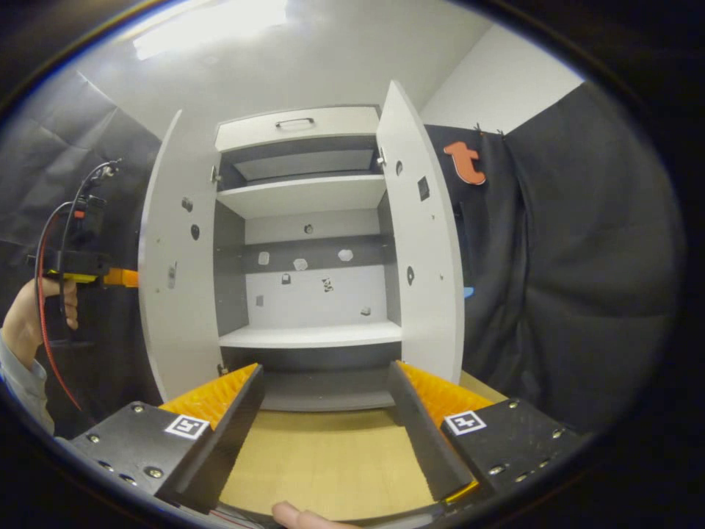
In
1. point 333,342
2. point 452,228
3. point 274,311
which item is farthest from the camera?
point 274,311

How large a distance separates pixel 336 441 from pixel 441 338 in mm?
472

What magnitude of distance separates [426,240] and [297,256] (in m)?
0.58

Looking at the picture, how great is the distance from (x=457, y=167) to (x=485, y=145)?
31.6 cm

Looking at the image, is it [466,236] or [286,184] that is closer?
[286,184]

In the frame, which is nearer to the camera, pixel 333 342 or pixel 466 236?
pixel 333 342

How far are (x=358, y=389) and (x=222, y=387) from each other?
28.03 inches

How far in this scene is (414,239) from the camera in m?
0.44

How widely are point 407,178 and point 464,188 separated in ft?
2.47

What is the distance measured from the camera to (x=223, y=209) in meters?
0.64

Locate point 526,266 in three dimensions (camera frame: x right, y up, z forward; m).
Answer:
(0.848, -0.003, 0.909)

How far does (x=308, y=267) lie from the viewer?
85.9 cm

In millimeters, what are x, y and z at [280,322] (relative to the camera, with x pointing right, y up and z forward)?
(-263, -245, 813)

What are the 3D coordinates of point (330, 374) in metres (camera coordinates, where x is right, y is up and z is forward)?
(-0.074, -0.483, 0.820)

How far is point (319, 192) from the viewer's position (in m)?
0.67

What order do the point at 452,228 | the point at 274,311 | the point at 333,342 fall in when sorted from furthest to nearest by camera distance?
the point at 274,311 > the point at 333,342 > the point at 452,228

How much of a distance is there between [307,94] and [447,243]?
7.225 ft

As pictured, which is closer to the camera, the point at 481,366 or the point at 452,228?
the point at 452,228

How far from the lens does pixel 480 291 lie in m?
0.96

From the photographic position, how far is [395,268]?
0.69 meters

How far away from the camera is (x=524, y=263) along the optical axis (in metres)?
0.92

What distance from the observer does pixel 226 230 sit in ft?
2.18

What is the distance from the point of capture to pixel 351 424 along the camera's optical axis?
55.7 centimetres
